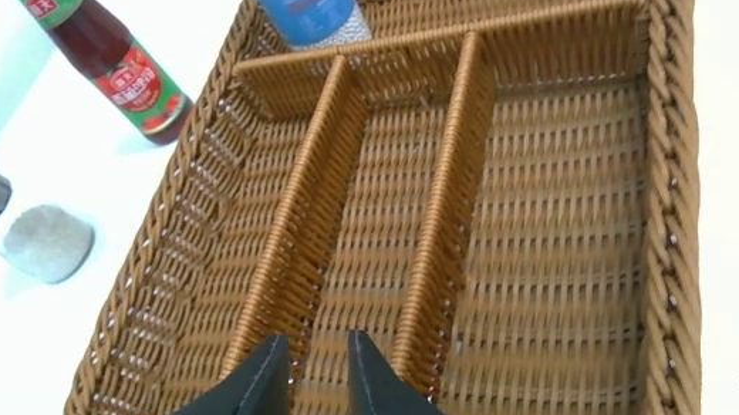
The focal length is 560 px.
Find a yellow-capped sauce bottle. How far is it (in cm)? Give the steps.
Location: (98, 46)
Endpoints: (62, 49), (104, 7)
Span in the image = √((104 - 62)² + (49 - 7)²) = 59 px
True span ≈ 4.4 cm
Distance from the camera = focal length × true span / span in the image = 560 × 4.4 / 59 = 41.8 cm
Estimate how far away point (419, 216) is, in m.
0.327
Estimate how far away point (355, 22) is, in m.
0.394
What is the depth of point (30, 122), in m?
0.633
